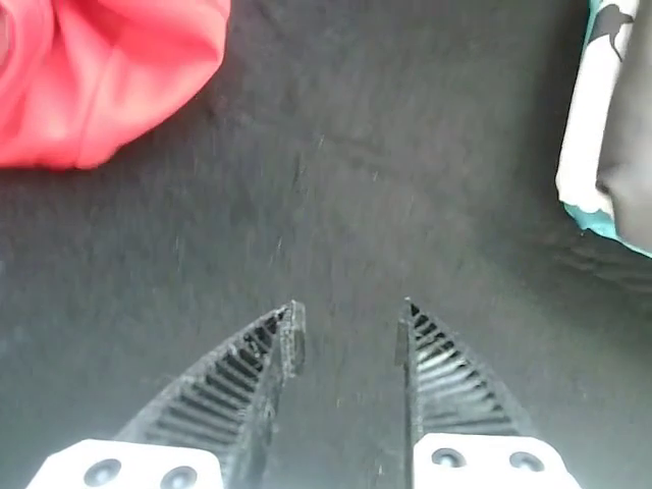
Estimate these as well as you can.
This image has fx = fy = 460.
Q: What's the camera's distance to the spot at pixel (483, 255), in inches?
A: Maybe 8.7in.
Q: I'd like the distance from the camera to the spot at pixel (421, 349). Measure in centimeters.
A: 10.8cm.
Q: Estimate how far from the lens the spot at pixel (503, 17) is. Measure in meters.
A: The depth is 0.243m.
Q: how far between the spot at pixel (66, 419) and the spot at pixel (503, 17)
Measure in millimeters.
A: Roughly 279mm in a straight line.
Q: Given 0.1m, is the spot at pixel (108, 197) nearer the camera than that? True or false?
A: False.
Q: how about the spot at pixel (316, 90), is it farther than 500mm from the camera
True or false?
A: False.
